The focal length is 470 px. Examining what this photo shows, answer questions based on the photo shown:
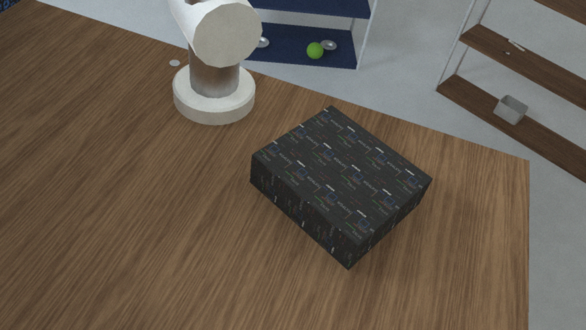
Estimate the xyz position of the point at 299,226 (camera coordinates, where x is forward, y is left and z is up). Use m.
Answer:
(0.632, -0.008, -0.083)

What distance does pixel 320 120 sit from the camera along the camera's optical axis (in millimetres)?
686

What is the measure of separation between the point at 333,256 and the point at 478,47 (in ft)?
5.521

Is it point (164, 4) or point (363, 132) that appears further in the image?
point (164, 4)

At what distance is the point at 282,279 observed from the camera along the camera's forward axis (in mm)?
578

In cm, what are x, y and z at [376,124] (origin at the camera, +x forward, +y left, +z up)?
(78.6, -13.9, 6.8)

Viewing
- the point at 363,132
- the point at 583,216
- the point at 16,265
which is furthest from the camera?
the point at 583,216

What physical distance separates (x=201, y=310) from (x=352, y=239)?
0.632ft

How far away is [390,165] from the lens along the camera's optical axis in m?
0.645

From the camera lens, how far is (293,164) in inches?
24.58

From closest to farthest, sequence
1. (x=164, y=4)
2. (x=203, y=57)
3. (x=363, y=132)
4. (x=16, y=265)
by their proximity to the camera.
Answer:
(x=16, y=265)
(x=203, y=57)
(x=363, y=132)
(x=164, y=4)

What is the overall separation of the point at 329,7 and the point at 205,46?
5.131 feet

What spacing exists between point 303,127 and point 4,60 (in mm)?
517

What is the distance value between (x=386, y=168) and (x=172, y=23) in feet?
6.472

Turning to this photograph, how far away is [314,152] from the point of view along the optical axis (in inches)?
25.29

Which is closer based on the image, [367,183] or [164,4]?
[367,183]

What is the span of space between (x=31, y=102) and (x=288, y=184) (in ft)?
1.417

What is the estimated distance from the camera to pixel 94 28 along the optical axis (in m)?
0.864

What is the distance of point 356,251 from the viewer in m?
0.562

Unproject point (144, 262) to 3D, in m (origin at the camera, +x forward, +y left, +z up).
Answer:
(0.570, 0.180, -0.118)

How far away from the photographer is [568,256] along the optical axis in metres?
1.691

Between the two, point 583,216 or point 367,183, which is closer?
point 367,183

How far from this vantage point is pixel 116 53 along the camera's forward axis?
2.706 ft
